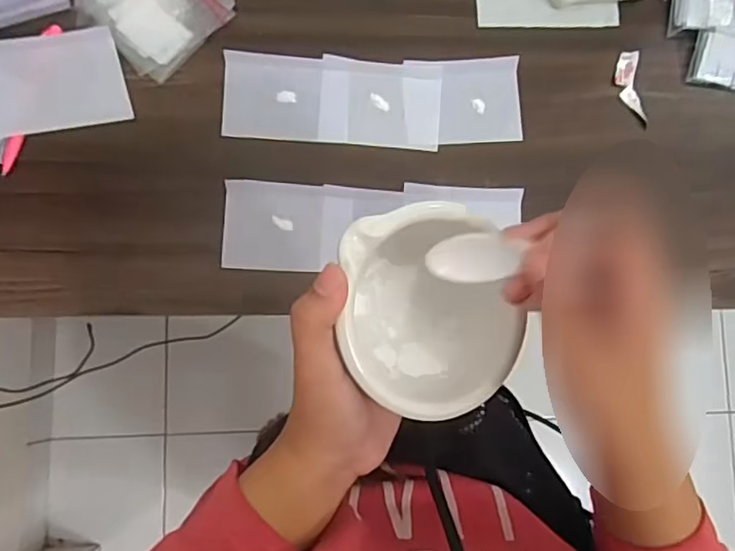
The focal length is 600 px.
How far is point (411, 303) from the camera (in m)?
0.270
